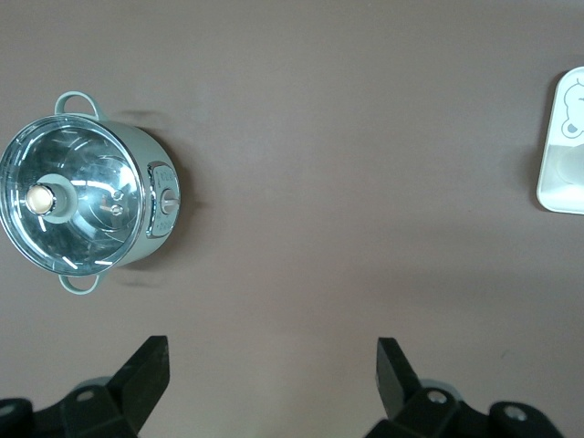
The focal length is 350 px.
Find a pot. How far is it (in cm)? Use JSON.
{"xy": [89, 196], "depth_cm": 56.6}
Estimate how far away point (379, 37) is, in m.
0.568
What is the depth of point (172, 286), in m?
0.667
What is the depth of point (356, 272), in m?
0.621
